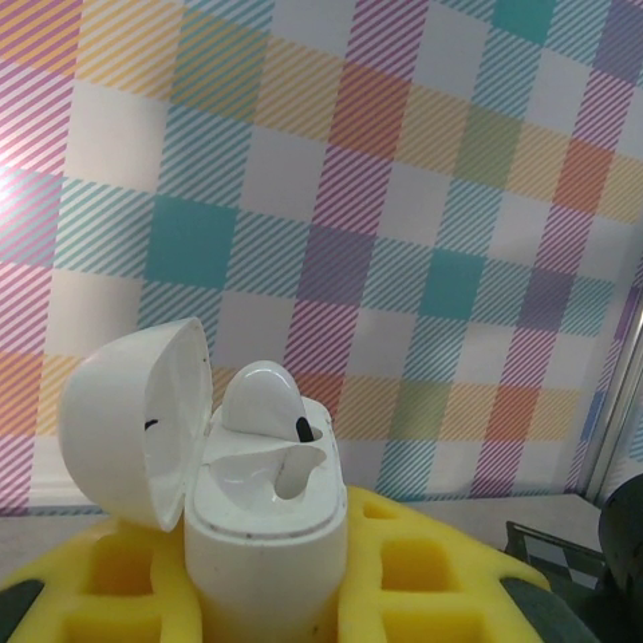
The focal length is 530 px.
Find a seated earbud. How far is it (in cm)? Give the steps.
Location: (263, 402)
Opposite edges: (225, 392), (303, 405)
Size in the image = sqrt((303 - 225)^2 + (405 - 392)^2) = 79 px
Physical size ≈ 1.2 cm
Distance = focal length * physical size / size in the image = 530 * 1.2 / 79 = 8.1 cm
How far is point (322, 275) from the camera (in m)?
0.616
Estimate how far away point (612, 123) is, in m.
0.718
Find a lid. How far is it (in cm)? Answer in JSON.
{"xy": [134, 407], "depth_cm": 5.9}
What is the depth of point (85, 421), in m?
0.061
